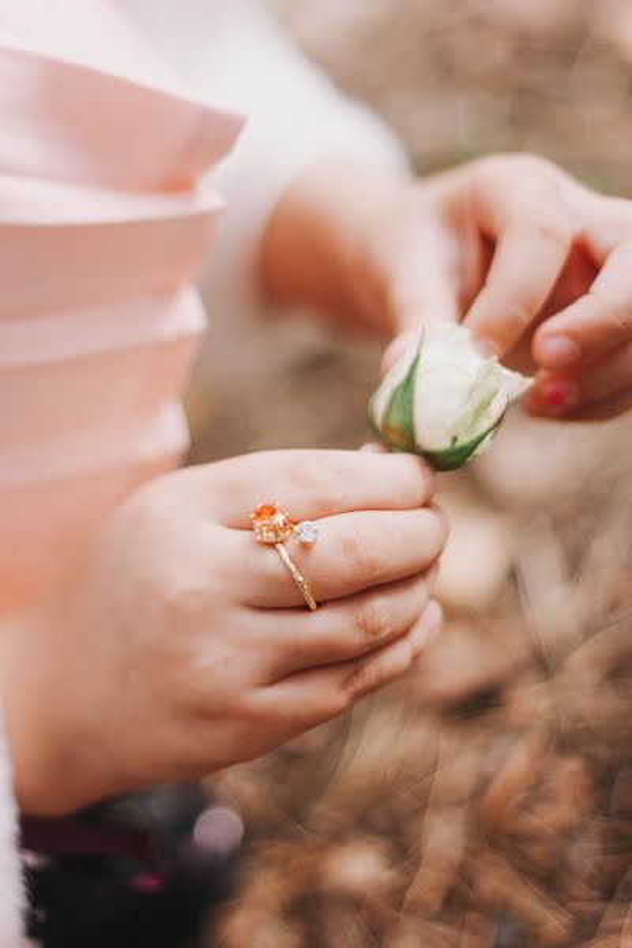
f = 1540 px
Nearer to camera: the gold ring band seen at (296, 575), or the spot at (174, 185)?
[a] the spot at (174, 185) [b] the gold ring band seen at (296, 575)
b
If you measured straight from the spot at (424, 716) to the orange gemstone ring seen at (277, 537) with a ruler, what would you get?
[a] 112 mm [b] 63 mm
a
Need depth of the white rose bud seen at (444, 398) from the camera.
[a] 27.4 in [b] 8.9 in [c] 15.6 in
b
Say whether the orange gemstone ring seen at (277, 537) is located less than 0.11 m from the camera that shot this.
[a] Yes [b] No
b
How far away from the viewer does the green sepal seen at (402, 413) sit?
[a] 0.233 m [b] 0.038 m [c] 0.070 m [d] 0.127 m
a
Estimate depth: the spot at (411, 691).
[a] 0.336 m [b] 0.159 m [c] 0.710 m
a
